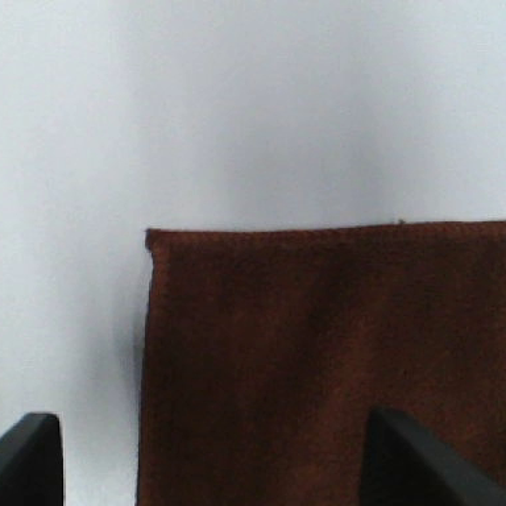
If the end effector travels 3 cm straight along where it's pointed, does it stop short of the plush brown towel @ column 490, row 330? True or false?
true
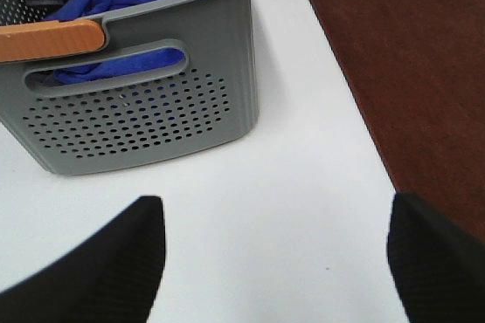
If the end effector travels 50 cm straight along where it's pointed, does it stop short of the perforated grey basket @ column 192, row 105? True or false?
false
